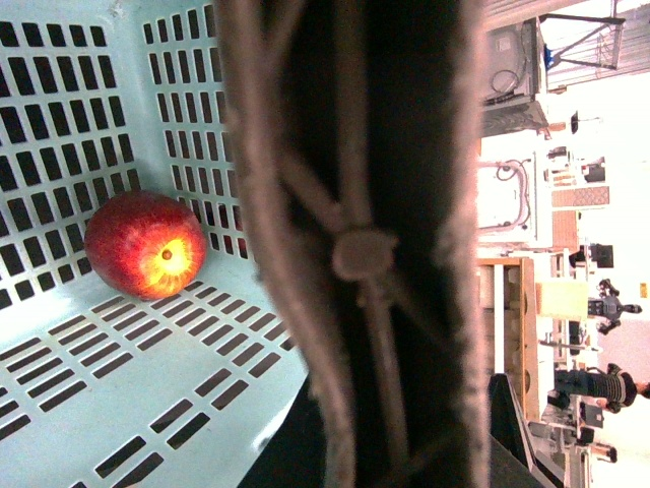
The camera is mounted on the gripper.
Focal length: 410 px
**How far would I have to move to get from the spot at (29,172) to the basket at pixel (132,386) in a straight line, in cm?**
Best guess: 15.4 cm.

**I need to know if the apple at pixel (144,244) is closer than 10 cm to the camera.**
no

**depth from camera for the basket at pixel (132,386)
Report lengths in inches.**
The depth is 9.5 in.

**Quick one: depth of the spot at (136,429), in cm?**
It's 21.5 cm away.

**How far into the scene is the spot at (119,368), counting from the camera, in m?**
0.254 m, roughly.

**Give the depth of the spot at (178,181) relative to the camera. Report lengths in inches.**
Roughly 12.8 in from the viewpoint.

